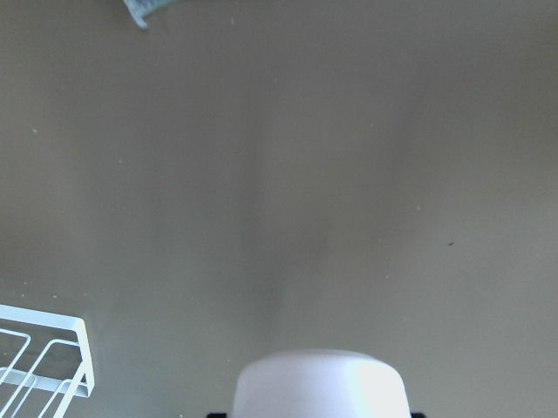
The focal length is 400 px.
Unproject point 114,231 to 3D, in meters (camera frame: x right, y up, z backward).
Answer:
(-0.132, -0.019, -0.322)

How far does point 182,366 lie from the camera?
432 mm

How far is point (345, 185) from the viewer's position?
0.922 feet

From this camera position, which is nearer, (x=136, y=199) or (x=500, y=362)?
(x=136, y=199)

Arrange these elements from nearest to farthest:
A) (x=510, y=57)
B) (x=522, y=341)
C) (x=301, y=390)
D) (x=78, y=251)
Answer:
1. (x=301, y=390)
2. (x=510, y=57)
3. (x=78, y=251)
4. (x=522, y=341)

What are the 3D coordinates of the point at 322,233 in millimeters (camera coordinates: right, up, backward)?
(32, -20, -309)

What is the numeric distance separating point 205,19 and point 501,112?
0.18 m

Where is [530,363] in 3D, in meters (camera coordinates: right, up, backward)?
(0.242, -0.151, -0.389)

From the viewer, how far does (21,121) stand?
26.7 cm

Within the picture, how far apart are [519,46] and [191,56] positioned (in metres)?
0.18

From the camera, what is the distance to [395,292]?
1.122ft

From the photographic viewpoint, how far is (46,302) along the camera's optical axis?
38.4 centimetres

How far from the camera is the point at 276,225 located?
0.31m

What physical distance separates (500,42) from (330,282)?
0.690ft

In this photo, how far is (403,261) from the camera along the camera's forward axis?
320 millimetres

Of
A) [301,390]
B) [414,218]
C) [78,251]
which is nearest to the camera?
[301,390]

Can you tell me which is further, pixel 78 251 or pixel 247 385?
pixel 78 251

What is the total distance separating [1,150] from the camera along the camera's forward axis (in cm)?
28.2

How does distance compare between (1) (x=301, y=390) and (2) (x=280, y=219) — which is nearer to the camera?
(1) (x=301, y=390)

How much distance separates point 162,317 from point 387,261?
21.6 centimetres

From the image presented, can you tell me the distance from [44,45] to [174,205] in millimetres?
130

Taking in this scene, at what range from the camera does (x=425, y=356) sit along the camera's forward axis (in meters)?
0.39

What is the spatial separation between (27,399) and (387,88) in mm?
557
